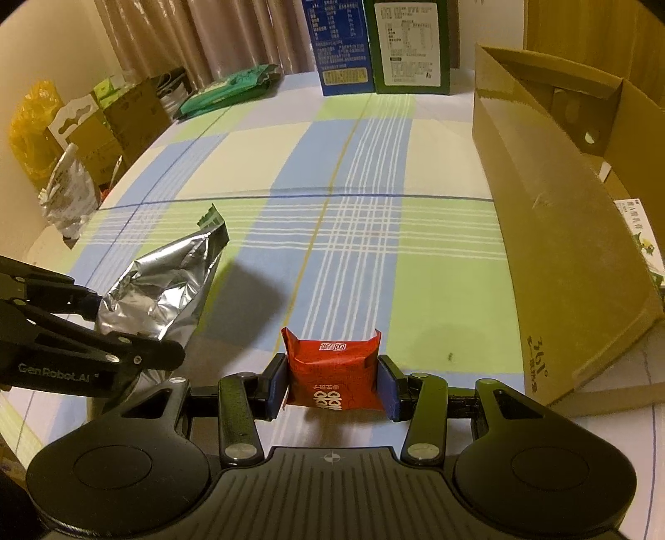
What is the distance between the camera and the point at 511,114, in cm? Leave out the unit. 17.2
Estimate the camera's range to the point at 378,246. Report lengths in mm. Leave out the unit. 256
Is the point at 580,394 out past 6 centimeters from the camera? yes
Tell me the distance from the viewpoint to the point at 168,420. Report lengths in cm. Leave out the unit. 6.2
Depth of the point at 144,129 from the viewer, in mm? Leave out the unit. 1000
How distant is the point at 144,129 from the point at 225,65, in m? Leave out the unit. 0.571
